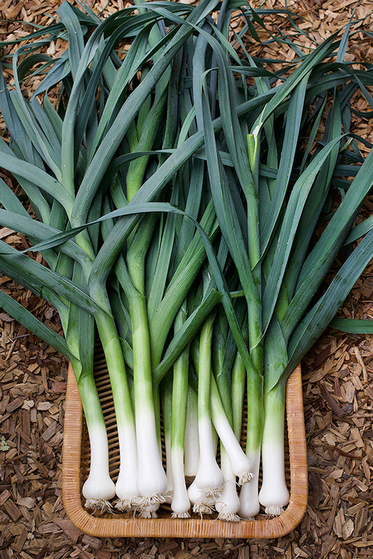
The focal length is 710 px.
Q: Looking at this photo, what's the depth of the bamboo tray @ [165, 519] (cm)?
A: The bamboo tray @ [165, 519] sits 90.5 cm from the camera.
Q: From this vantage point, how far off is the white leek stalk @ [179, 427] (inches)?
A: In this image, the depth of the white leek stalk @ [179, 427] is roughly 36.4 in.
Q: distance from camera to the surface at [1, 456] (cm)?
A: The camera is separated from the surface at [1, 456] by 101.9 cm.
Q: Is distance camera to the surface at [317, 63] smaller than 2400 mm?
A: Yes.
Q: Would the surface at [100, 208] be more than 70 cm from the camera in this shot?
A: Yes.
